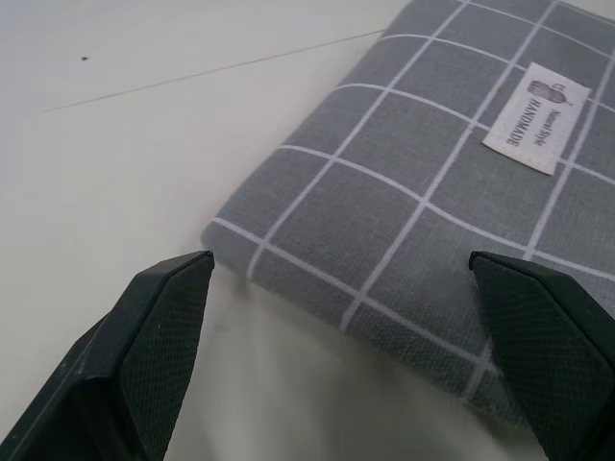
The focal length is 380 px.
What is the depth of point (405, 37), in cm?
16.2
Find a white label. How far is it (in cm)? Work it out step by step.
Location: (530, 132)
Opposite edges: (506, 103), (571, 132)
Size in pixels = √((571 - 506)² + (132 - 103)²) = 71 px
Real size ≈ 2.5 cm
Depth = focal length · real size / size in pixels = 380 · 2.5 / 71 = 13.4 cm
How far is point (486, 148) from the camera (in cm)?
12.8
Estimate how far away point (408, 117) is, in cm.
13.2
